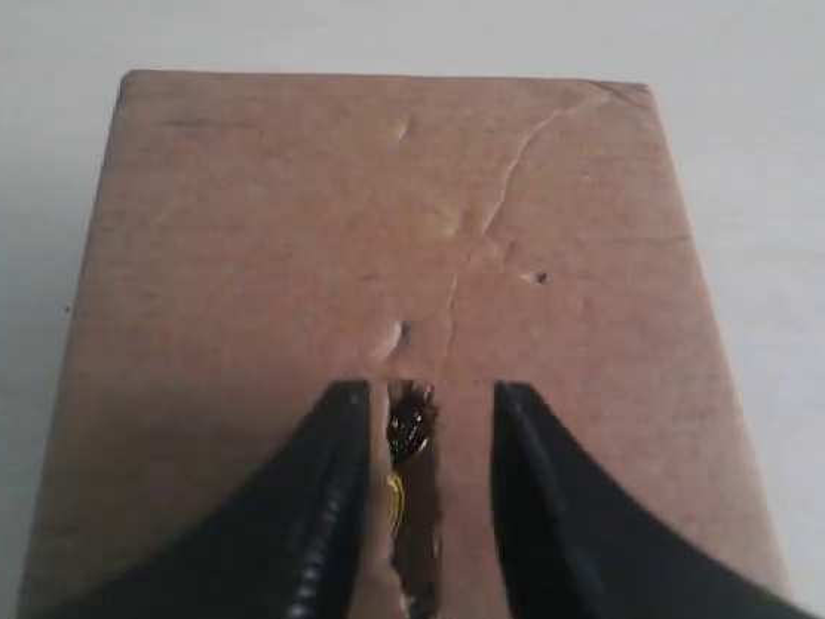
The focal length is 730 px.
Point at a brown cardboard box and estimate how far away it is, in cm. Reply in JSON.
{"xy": [288, 221], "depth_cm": 15.9}
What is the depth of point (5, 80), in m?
0.299
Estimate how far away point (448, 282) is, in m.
0.157
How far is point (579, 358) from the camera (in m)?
0.151
